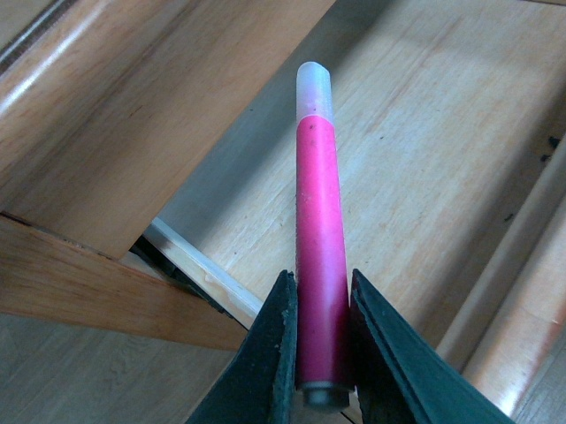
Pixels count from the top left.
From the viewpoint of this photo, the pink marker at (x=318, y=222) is 10.6cm away.
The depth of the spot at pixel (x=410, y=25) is 33.3cm.
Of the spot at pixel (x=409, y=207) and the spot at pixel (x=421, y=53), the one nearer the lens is the spot at pixel (x=409, y=207).
